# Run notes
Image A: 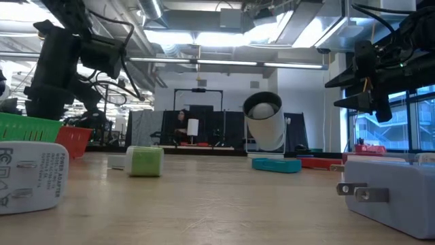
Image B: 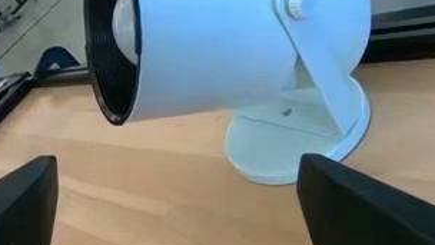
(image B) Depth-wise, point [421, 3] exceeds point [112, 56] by 1567 mm.
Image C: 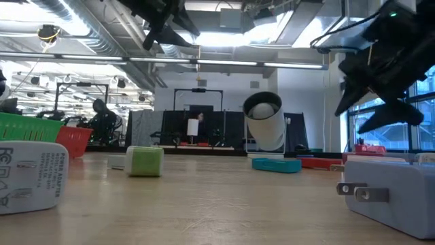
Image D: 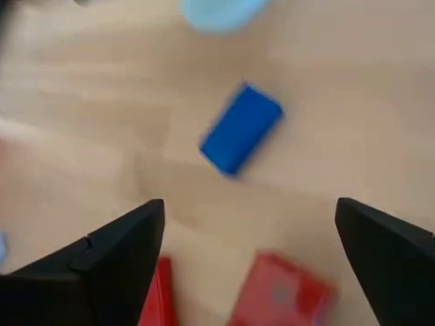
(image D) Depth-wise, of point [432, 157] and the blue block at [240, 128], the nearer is point [432, 157].
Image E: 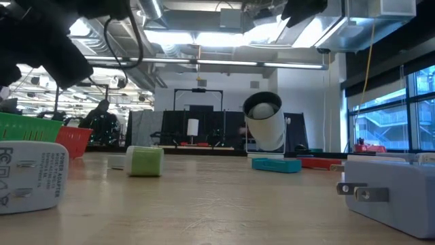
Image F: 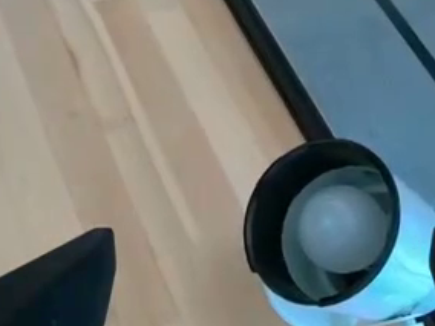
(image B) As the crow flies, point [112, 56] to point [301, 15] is 126 mm.
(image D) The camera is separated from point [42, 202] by 355 mm.
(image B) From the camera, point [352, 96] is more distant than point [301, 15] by 63 mm.
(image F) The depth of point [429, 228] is 322 mm.
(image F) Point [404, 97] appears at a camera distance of 1797 mm.
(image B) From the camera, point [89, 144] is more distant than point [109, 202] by 100 mm.
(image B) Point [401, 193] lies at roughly 91 mm from the camera.
